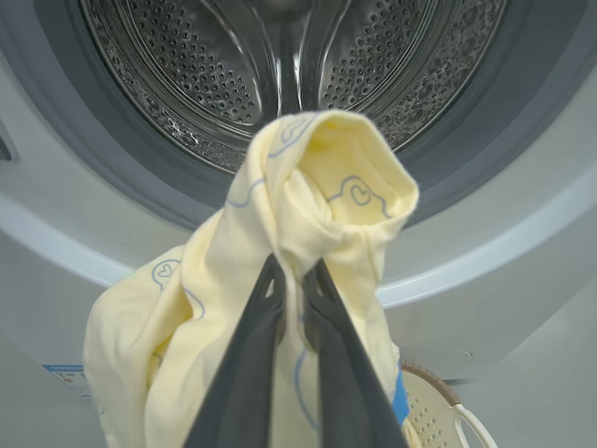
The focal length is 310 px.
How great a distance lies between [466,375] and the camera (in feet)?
1.434

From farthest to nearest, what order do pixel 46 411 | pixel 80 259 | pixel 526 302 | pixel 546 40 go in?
1. pixel 46 411
2. pixel 526 302
3. pixel 80 259
4. pixel 546 40

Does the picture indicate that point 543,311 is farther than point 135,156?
Yes

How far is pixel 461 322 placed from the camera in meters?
0.323

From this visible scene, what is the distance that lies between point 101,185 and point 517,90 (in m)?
0.275

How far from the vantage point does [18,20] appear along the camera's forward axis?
13.0 centimetres

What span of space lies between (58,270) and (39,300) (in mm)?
56

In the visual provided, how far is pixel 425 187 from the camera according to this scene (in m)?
0.230

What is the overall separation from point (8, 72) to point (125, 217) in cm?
10.8

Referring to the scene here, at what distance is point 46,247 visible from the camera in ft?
0.715

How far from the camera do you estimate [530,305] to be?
0.308 metres

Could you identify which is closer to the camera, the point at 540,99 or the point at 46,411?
the point at 540,99

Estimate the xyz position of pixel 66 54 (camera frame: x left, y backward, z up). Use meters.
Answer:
(0.121, -0.151, 0.088)

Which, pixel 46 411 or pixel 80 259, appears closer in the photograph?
pixel 80 259

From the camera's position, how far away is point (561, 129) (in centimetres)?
19.3

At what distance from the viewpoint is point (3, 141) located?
16.8 centimetres

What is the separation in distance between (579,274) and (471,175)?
172mm

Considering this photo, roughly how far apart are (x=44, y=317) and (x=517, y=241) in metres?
0.419

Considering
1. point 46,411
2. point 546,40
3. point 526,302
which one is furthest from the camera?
point 46,411

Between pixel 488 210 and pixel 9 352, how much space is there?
67.9 cm

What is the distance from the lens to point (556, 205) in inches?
9.09

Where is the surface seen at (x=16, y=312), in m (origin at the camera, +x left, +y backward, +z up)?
(0.255, -0.267, -0.081)

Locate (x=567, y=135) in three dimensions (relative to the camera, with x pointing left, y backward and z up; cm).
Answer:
(-17.7, -19.6, 5.8)
